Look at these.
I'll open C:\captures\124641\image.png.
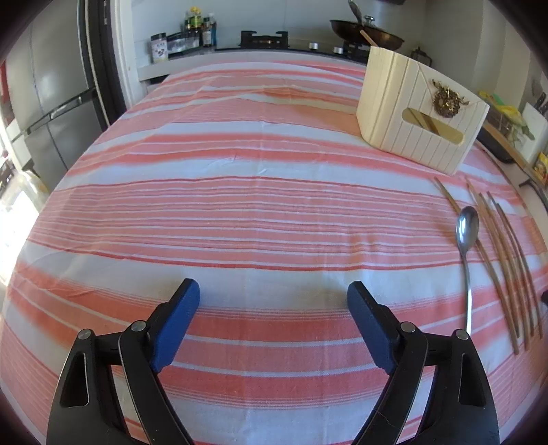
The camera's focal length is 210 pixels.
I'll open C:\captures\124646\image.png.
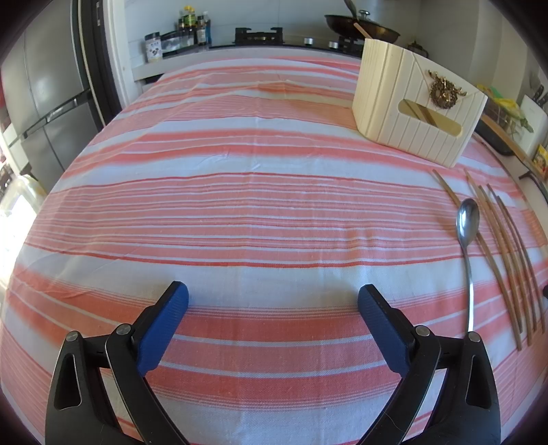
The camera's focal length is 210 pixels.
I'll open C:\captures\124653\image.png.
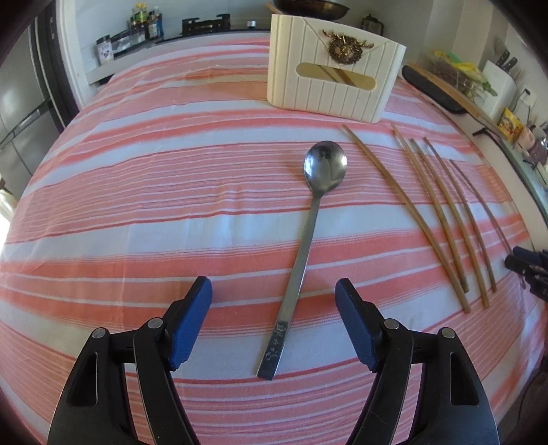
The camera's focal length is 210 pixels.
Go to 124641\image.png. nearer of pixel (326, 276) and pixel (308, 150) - Pixel (326, 276).
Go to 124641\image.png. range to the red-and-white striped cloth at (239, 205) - 15.5 cm.
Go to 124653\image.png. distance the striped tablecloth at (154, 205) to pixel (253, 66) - 36.1 cm.
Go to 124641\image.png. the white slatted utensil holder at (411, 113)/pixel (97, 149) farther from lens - Pixel (97, 149).
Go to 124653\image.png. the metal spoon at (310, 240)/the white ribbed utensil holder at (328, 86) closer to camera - The metal spoon.
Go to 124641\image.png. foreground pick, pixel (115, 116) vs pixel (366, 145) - Pixel (366, 145).
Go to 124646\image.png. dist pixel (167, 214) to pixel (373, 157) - 20.1 cm.
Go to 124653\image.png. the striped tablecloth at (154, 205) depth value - 14.6 cm.
